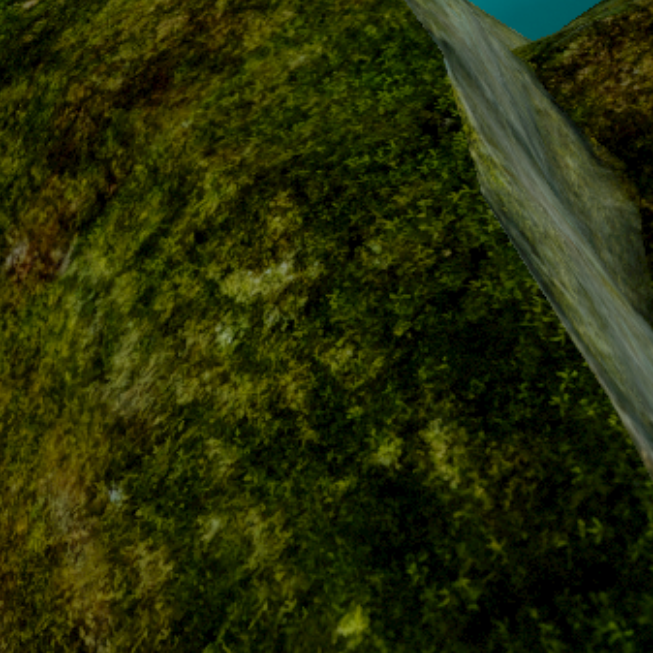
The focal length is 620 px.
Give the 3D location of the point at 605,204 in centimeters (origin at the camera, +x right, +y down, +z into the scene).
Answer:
(84, -39, 202)

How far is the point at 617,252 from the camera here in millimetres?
1912

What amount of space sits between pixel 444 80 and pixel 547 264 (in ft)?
1.44

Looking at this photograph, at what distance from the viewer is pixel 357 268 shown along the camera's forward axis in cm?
106

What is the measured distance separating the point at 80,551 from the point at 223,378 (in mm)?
414

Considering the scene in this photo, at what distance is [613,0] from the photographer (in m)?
2.72

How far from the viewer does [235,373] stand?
1.09m

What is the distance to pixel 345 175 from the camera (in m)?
1.15

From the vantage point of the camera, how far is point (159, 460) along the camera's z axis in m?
1.11

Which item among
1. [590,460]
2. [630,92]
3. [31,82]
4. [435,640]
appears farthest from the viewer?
[630,92]

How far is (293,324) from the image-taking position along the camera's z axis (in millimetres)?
1065

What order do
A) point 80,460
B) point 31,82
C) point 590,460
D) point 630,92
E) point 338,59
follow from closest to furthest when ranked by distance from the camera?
1. point 590,460
2. point 80,460
3. point 338,59
4. point 31,82
5. point 630,92

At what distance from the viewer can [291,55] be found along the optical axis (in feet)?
4.44

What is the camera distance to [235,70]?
137 cm

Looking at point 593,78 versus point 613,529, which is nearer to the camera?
point 613,529

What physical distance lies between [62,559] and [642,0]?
2.82m

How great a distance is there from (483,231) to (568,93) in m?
1.59

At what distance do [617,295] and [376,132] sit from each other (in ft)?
2.07

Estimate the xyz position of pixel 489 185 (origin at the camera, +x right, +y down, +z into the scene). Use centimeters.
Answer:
(29, -26, 115)

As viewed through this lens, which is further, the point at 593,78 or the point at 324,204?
the point at 593,78

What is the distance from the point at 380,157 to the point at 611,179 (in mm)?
1244

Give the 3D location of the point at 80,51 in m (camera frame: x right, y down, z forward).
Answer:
(-0.71, -0.79, 1.61)
